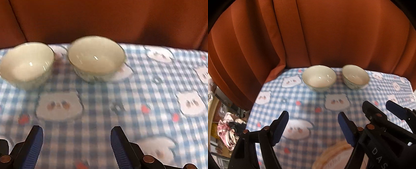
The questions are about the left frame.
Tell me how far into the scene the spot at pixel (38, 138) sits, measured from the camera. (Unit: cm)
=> 10.0 cm.
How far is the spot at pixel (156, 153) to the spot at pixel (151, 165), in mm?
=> 232 mm.
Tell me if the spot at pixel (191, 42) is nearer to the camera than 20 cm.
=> No.
